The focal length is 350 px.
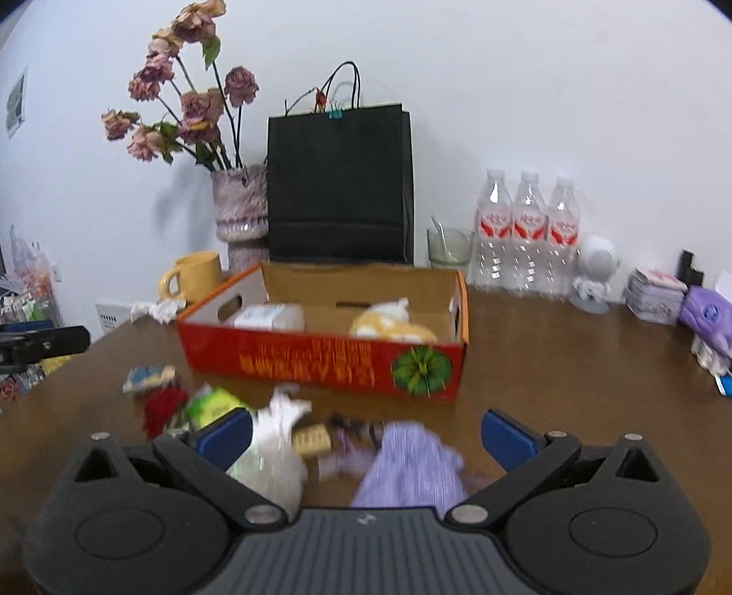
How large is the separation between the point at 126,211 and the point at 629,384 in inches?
49.95

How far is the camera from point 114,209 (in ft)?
2.966

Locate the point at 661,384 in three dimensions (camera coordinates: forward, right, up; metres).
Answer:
(0.327, 0.387, -0.103)

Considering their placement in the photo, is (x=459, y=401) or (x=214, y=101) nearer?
(x=459, y=401)

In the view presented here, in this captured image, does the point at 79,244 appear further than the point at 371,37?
Yes

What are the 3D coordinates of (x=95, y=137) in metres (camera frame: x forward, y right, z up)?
(0.834, -0.910, 0.567)

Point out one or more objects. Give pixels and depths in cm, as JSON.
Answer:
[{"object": "white packet", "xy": [271, 316], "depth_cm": 43.5}, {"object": "yellow soft toy", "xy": [391, 325], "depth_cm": 37.8}, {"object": "purple cloth", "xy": [410, 465], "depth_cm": 22.8}]

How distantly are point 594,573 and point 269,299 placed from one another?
0.600 m

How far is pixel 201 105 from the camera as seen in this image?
0.473 meters

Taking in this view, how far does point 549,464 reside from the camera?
0.221ft

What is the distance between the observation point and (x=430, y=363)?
1.052 ft

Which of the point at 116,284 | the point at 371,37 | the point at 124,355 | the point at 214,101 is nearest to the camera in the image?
the point at 124,355

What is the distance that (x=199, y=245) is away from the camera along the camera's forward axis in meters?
0.847

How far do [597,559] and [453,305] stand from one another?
0.497 m

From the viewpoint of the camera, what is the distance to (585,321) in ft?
1.657

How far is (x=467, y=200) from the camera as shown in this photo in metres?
0.622

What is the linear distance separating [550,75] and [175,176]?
89.3 centimetres

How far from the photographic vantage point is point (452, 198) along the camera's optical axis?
630 millimetres
